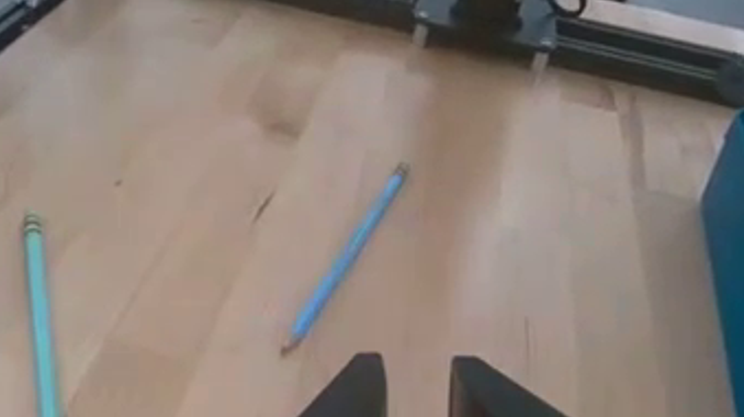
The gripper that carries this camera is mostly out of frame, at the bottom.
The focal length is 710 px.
What's the along-axis gap between the gripper tips and the light-blue pencil at x=345, y=257? Roughly is fine.
=> 29 centimeters
Which way should the end effector shift to line up with the light-blue pencil at x=345, y=257, left or right?
=> left
